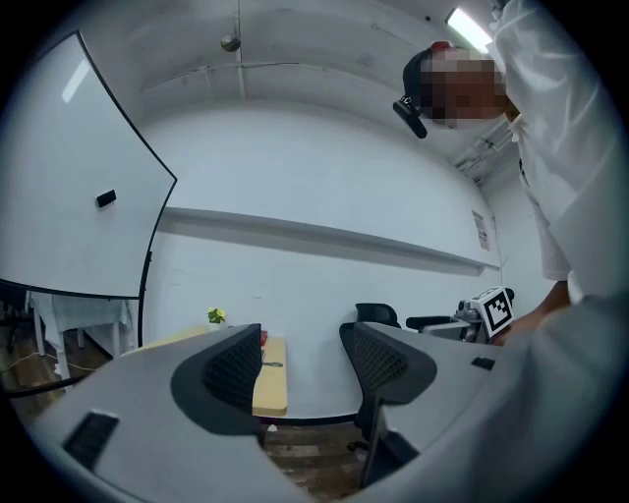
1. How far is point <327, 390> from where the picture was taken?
Around 83.8 cm
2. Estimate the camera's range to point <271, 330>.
Around 88.2 cm
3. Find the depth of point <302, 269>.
Around 100.5 cm
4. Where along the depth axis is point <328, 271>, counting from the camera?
Around 103.3 cm
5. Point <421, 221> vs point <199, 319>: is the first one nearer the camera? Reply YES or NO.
NO
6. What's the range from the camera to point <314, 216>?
Around 94.3 cm
